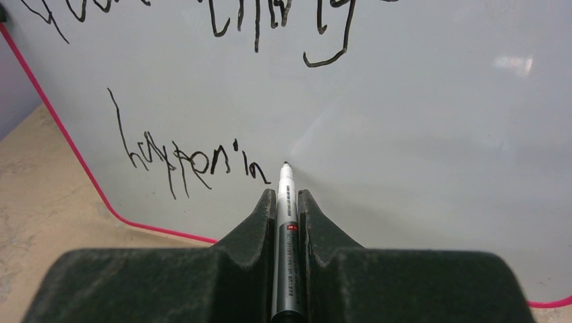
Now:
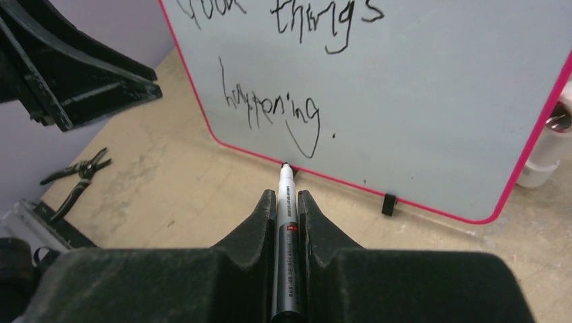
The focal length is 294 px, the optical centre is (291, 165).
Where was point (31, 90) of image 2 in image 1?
out of view
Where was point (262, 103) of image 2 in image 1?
[190, 159]
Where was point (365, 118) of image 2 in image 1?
[373, 170]
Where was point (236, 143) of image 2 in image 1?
[152, 221]
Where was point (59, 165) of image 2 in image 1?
out of view
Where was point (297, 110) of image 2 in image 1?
[253, 165]
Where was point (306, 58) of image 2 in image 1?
[268, 77]
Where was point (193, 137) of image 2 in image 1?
[82, 216]
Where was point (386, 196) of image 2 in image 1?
hidden
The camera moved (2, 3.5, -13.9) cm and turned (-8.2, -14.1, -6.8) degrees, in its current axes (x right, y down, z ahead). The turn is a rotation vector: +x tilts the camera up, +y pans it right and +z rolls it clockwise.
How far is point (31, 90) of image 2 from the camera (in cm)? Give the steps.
In image 1: out of view, so can't triangulate
Depth ≈ 22.5 cm
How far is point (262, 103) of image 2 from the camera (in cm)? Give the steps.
In image 1: (190, 159)
Lens distortion: small
Corrected for the turn = (190, 159) rotated by (8.2, 14.1, 6.8) degrees = (269, 110)
Parallax in x = 269 − 262 = 7 px, too small to triangulate
Depth ≈ 37.9 cm
